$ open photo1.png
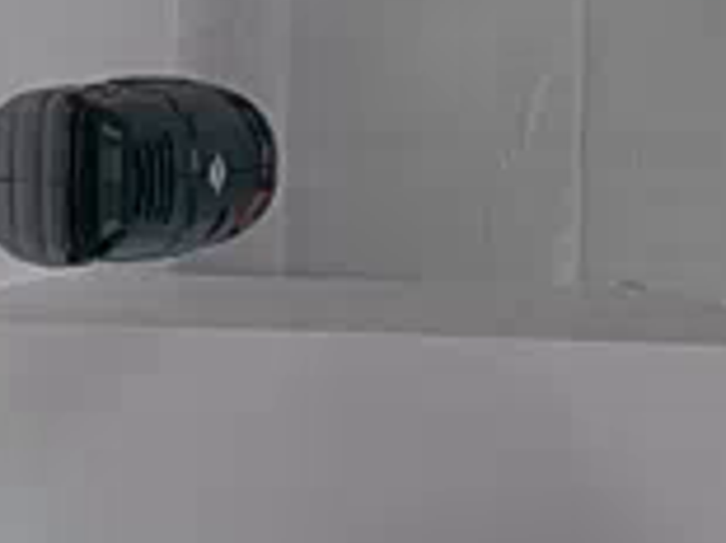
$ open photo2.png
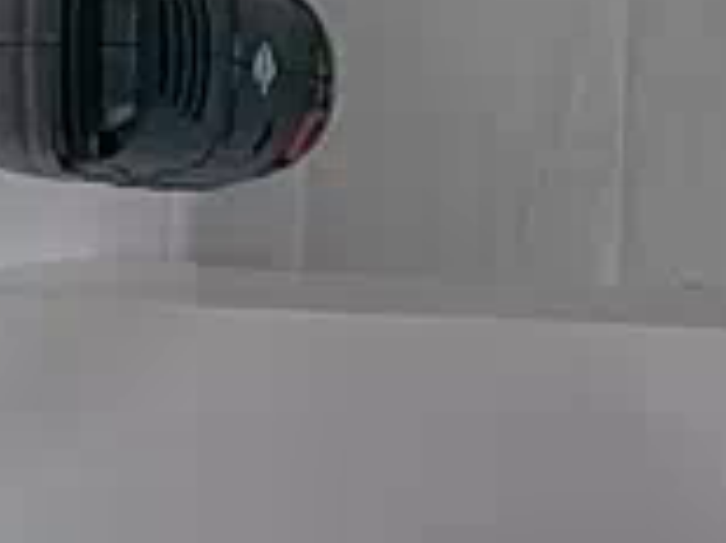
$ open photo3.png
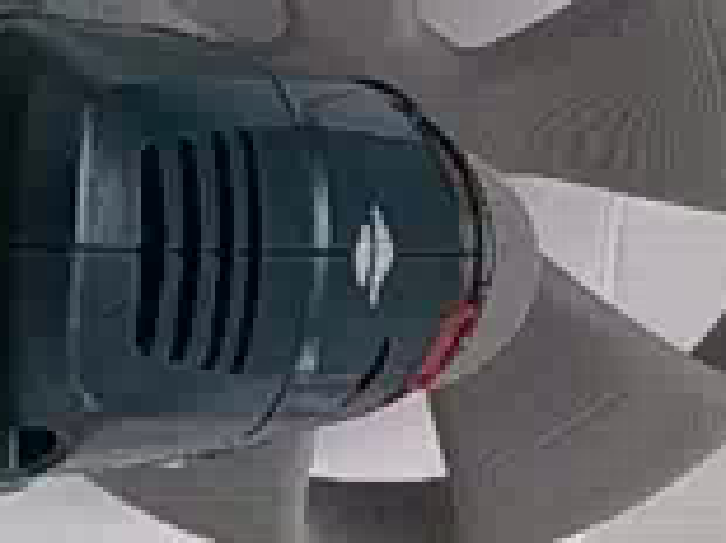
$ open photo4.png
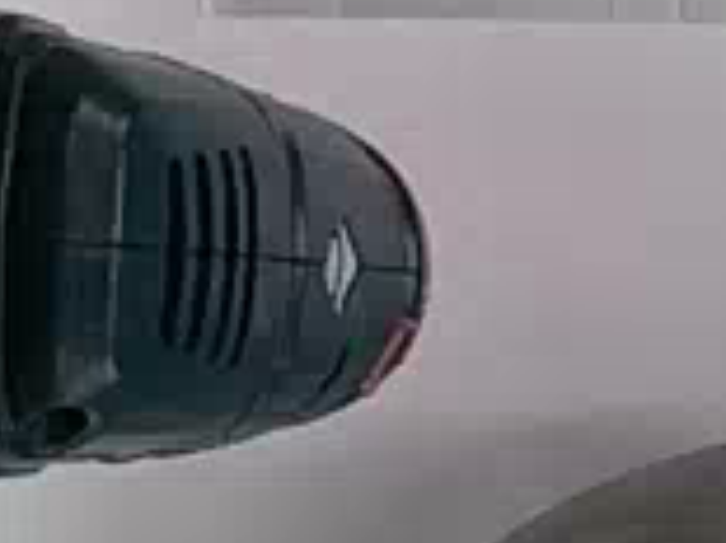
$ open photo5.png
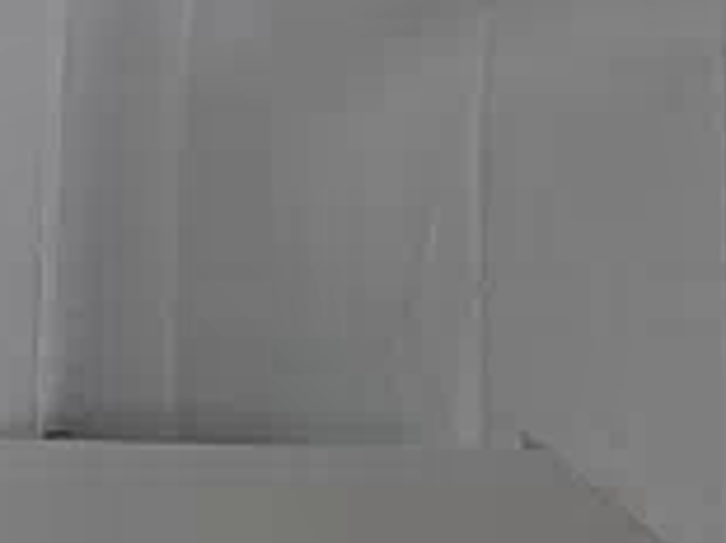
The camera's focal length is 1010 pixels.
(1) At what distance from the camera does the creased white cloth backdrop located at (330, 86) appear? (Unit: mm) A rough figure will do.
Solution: 934
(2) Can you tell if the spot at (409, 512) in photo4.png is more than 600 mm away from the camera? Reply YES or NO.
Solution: NO.
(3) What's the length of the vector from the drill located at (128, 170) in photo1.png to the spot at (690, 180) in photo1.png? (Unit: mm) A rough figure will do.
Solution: 832
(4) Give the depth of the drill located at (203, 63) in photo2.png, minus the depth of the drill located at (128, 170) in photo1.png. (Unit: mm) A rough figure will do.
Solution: -54
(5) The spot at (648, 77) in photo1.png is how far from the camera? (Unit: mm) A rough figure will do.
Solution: 970
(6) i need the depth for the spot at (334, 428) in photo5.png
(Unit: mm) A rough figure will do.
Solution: 932
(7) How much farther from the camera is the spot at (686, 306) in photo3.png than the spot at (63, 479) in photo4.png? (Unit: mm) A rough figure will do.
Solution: 782
